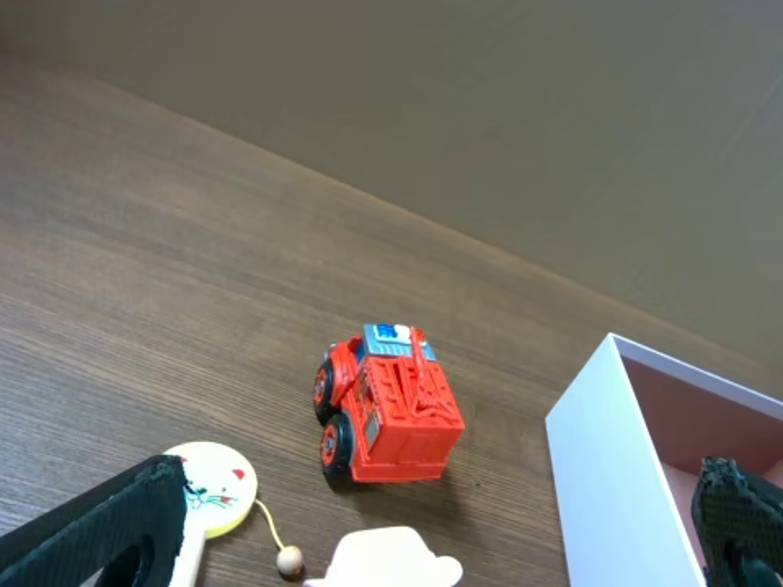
Q: Name the horizontal direction in the image that the red toy at pixel (385,405) should be moved to align with the gripper.
A: right
Q: From the camera's viewpoint, is the gripper to the left of the white toy at pixel (382,556)?
A: No
Q: Direction in the image for moving the red toy at pixel (385,405) to the white toy at pixel (382,556)? Answer up or down.
A: down
Q: Moving 160 mm along the pointing direction, do the gripper's fingertips undershoot the white toy at pixel (382,556)?
A: No
